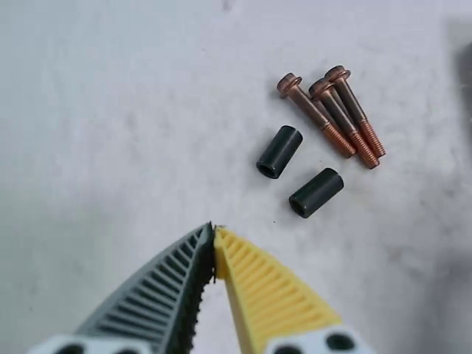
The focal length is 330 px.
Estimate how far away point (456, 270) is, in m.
0.218
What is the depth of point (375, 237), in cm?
22.4
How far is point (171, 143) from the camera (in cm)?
23.8
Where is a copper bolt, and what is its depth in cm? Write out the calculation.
Location: (287, 86)
Opposite edges: (283, 77), (341, 154)
Size in pixels = √((341 - 283)² + (154 - 77)²) = 96 px
True size ≈ 7.2 cm
Depth = focal length × true size / size in pixels = 330 × 7.2 / 96 = 24.8 cm
